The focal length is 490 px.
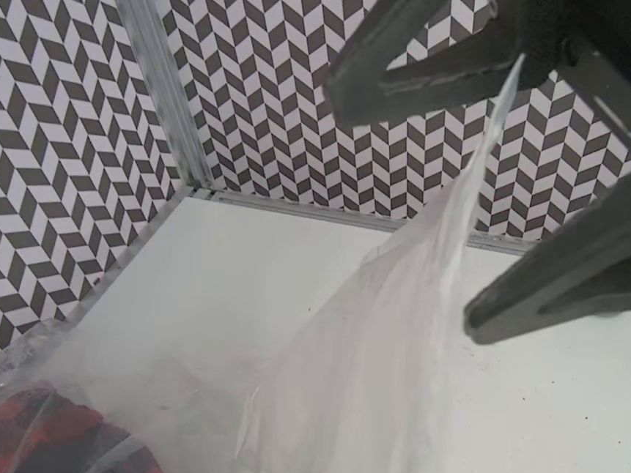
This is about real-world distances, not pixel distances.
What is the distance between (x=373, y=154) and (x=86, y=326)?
1.332 ft

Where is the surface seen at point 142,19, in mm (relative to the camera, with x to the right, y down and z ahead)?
(-202, -238, 653)

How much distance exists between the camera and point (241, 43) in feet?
2.127

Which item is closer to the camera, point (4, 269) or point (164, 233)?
point (4, 269)

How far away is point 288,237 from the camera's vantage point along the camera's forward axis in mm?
668

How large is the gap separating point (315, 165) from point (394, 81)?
0.579 metres

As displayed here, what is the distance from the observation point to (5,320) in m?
0.552

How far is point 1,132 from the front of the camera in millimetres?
533

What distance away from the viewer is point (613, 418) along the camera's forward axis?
42.4cm

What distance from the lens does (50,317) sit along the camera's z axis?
597 mm

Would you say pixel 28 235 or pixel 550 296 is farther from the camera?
pixel 28 235

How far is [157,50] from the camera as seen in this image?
67.9 cm

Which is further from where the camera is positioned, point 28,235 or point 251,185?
point 251,185

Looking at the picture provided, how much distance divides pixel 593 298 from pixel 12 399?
0.525 m

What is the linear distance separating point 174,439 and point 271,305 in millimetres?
178

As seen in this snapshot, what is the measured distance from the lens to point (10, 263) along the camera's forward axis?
554mm

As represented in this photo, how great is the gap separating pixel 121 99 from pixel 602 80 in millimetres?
628

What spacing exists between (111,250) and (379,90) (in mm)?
612

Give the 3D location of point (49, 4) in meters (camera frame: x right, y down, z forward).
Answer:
(-0.265, -0.215, 0.566)

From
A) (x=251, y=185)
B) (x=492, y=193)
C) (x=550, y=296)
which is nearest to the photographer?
(x=550, y=296)

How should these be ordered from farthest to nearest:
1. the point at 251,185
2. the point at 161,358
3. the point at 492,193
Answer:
the point at 251,185, the point at 492,193, the point at 161,358

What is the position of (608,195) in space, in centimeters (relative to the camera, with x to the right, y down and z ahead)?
(5.6, -0.7, 9.0)

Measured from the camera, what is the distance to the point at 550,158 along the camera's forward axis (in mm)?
577
